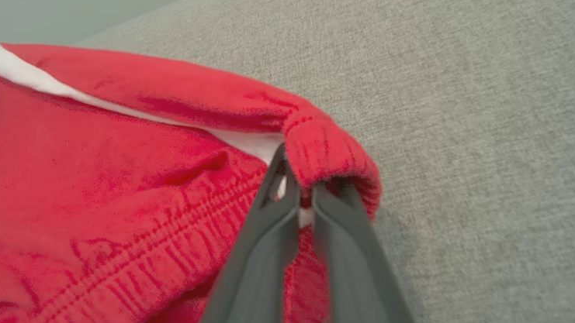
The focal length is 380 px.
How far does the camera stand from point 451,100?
0.139m

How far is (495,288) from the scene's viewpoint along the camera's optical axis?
102mm

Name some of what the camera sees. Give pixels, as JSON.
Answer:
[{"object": "garment", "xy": [53, 206]}]

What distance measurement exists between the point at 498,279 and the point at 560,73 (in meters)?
0.078

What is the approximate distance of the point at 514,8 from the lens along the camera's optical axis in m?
0.154

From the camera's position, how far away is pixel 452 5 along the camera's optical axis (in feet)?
0.554

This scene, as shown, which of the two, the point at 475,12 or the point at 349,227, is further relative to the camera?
the point at 475,12

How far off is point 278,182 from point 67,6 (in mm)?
704

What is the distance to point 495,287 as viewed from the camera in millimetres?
102

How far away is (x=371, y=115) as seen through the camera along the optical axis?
148 millimetres

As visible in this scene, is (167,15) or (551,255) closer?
(551,255)

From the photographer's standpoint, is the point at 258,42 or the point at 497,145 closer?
the point at 497,145

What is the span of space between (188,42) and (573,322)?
232mm

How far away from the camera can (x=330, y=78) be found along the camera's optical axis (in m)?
0.168

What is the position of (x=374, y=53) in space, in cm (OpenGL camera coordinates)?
(3.9, 4.9, -16.8)

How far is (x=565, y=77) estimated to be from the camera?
0.127 meters

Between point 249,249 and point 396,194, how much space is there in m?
0.069

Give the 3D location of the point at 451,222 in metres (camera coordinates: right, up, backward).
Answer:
(0.049, -0.018, -0.115)
